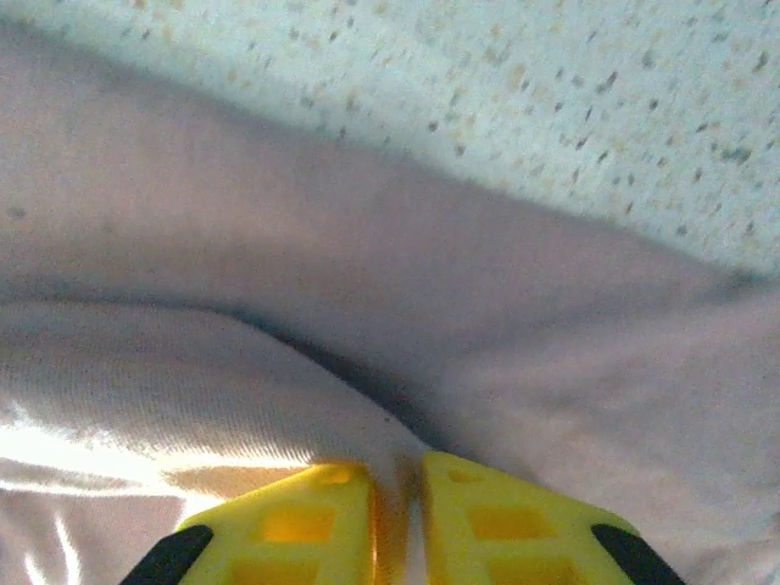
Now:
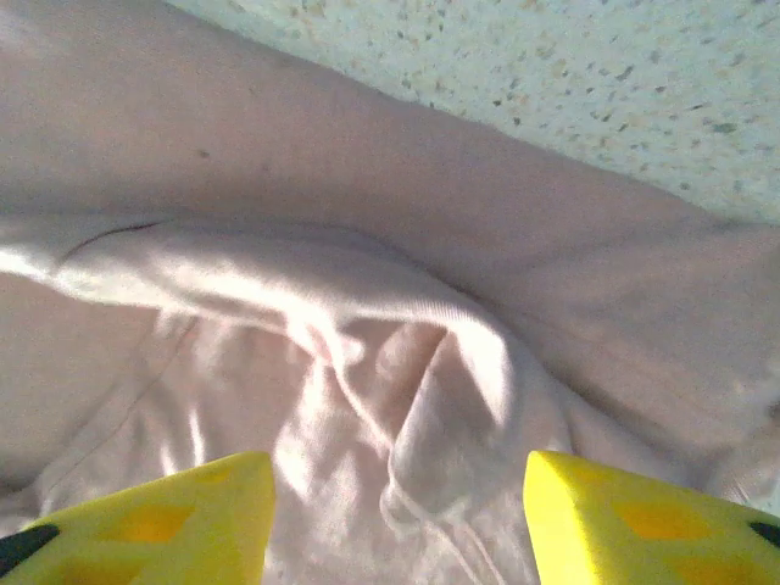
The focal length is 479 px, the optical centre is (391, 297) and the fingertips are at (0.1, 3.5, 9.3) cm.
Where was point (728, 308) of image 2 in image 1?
[733, 396]
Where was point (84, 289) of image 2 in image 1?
out of view
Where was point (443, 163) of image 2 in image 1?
[352, 212]
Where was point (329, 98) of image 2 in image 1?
[183, 130]
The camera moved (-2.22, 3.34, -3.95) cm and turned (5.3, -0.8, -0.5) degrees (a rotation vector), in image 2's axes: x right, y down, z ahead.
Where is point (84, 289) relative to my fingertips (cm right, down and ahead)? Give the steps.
Same point in image 1: out of view, so can't triangulate
Depth by eye ≈ 11.9 cm
Right of the camera = (x - centre x) * depth / focal length = (84 - 391) * 11.9 / 479 = -7.6 cm
Down from the camera = (y - centre y) * depth / focal length = (289 - 297) * 11.9 / 479 = -0.2 cm
Offset = (right, down, depth) - fingertips = (-7.6, -0.2, 11.9) - (0.1, 3.5, 9.3) = (-7.7, -3.7, 2.6) cm
Would the fingertips close on that exact spot? no
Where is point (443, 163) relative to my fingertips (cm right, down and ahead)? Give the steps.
Same point in image 1: (352, 212)
Lens distortion: small
With the camera's turn undone = (352, 212) rotated by (-5.3, 0.8, 0.5) degrees = (360, 257)
Parallax in y = 257 - 163 = 94 px
Pixels from centre = 257 - 297 = -40 px
Depth = (focal length * move down - pixels from centre * move ahead) / parallax = (479 * 3.34 - (-40) * (-3.95)) / 94 = (1599.86 - 158) / 94 = 1441.86 / 94 = 15.3 cm
Right of the camera = (x - centre x) * depth / focal length = (443 - 391) * 15.3 / 479 = 1.7 cm
Down from the camera = (y - centre y) * depth / focal length = (163 - 297) * 15.3 / 479 = -4.3 cm
Offset = (right, down, depth) - fingertips = (1.7, -4.3, 15.3) - (0.1, 3.5, 9.3) = (1.6, -7.8, 6.0) cm
Would the fingertips close on that exact spot? no
